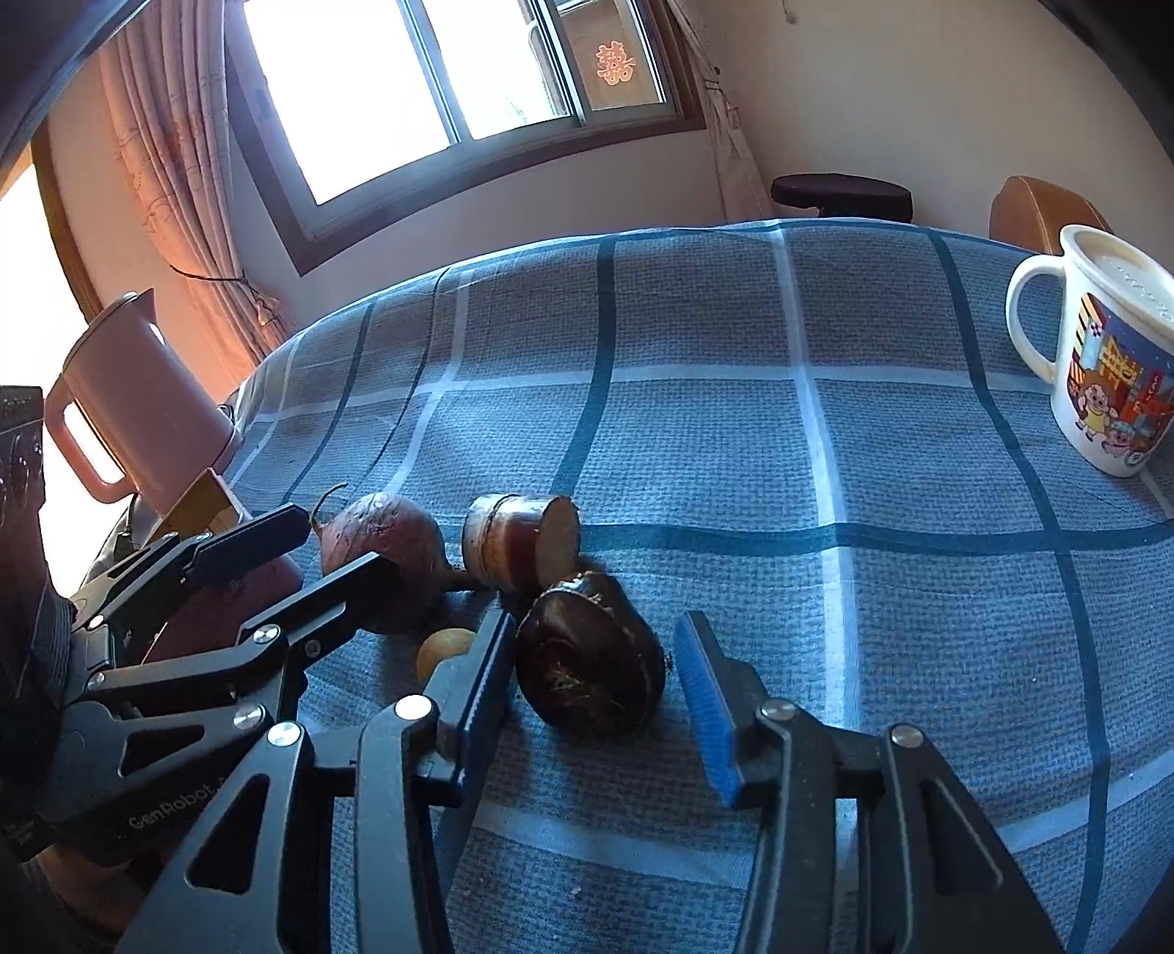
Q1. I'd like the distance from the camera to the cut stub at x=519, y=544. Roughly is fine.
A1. about 0.14 meters

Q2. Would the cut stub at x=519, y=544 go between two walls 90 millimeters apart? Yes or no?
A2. yes

